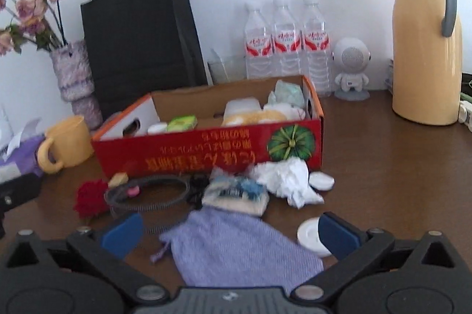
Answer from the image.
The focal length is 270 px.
Query: Is the horizontal gap from the rose located at (90, 200) to the right edge bigger than half the image width?
Result: Yes
Query: If air were blown at the rose located at (90, 200) from the outside inward toward the photo's middle, which way would the rose located at (90, 200) be pushed, right or left?
Result: Right
Query: Which side edge, left or right, would the white lid located at (308, 232) leave the frame through if it took the shortest horizontal path out?
Result: Right
